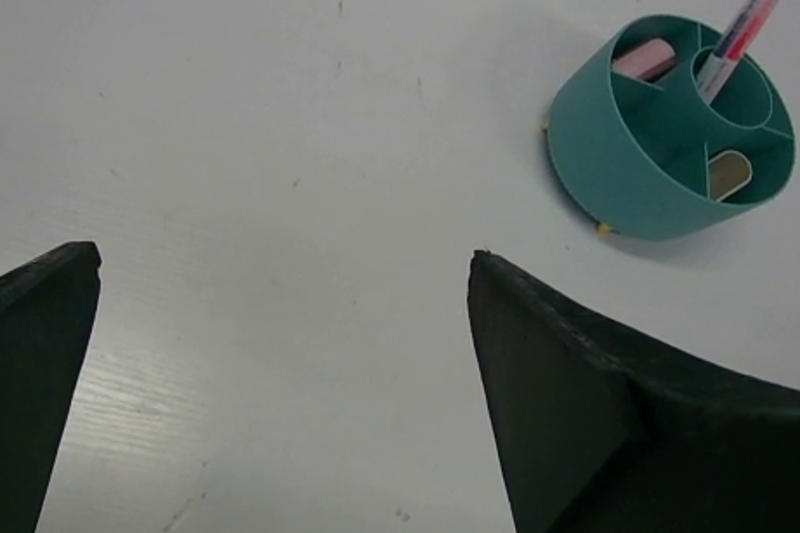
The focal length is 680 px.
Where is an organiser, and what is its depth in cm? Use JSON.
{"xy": [632, 144], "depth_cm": 42.5}
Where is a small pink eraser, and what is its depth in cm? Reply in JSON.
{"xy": [648, 59], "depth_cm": 49.2}
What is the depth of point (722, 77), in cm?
44.6
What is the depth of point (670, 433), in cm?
6.5
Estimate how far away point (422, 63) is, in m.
0.528
